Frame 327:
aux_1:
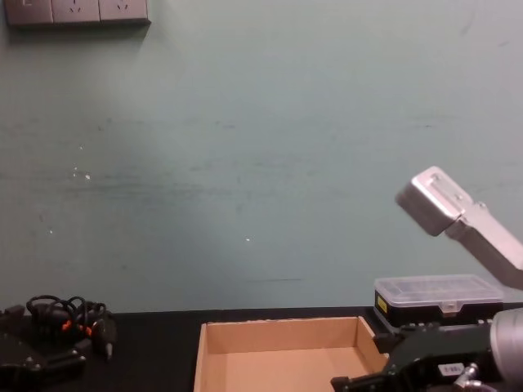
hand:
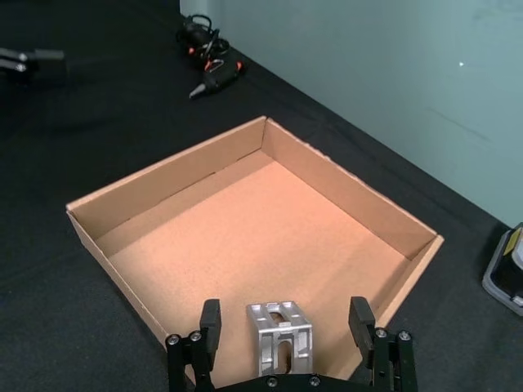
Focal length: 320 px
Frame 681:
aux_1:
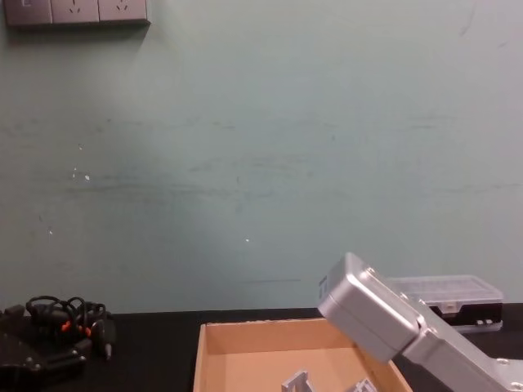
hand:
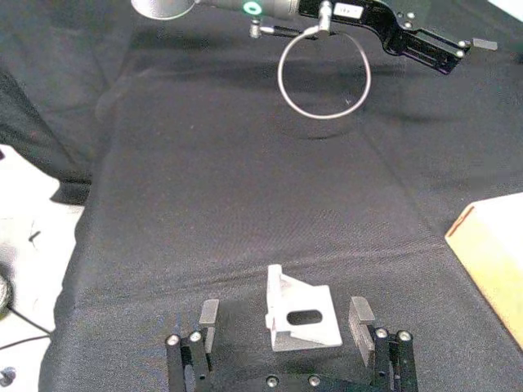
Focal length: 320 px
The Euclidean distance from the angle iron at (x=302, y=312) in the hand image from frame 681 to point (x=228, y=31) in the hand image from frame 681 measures 15.3in.
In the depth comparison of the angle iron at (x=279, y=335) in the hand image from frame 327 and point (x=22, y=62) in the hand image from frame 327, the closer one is the angle iron at (x=279, y=335) in the hand image from frame 327.
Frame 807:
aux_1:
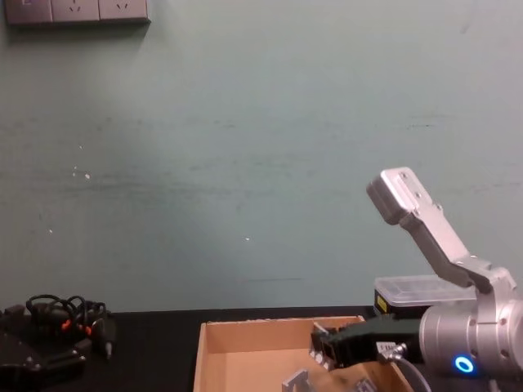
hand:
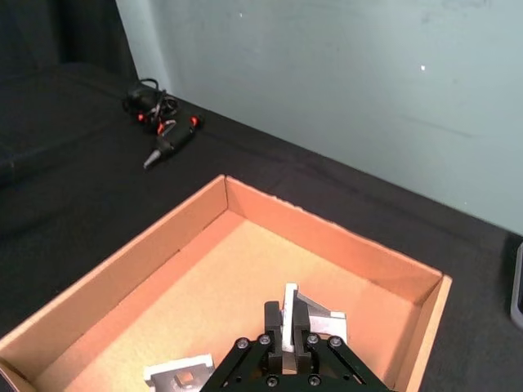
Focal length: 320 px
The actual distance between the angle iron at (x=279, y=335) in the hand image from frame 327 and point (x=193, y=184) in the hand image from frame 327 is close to 6.4in.
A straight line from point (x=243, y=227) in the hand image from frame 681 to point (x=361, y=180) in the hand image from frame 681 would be 4.3in long.
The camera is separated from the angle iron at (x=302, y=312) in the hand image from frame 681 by 7.7in.
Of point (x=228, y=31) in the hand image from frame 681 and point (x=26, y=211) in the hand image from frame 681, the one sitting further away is point (x=26, y=211) in the hand image from frame 681.
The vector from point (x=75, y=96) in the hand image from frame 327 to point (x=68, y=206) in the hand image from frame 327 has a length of 8.4in.
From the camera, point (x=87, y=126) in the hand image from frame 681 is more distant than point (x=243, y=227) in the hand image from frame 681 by 28.3in.
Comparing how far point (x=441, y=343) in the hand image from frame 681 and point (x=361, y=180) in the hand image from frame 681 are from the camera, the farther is point (x=361, y=180) in the hand image from frame 681.
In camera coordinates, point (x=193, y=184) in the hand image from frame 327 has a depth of 11.9in.
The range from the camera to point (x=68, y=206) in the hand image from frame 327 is 8.6in.
